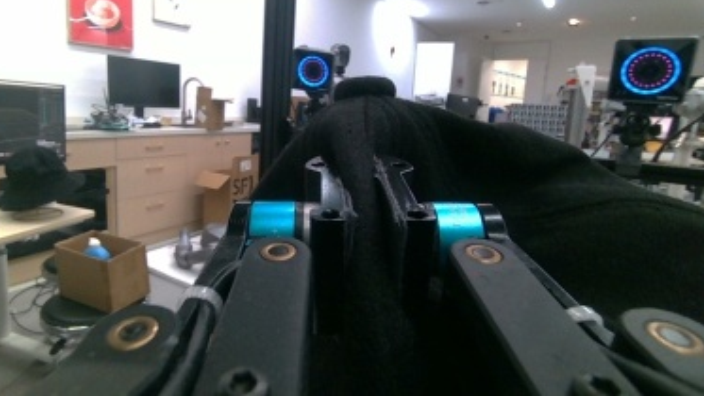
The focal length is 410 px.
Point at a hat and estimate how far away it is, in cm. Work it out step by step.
Location: (40, 181)
Edges: (26, 147), (45, 203)
Span in the image = √((45 − 26)² + (203 − 147)²) = 59 px
Real span ≈ 20.0 cm
Depth = focal length × real span / span in the image = 410 × 20.0 / 59 = 139.0 cm
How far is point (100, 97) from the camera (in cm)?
296.7
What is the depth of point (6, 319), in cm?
168.5
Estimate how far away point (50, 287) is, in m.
2.21
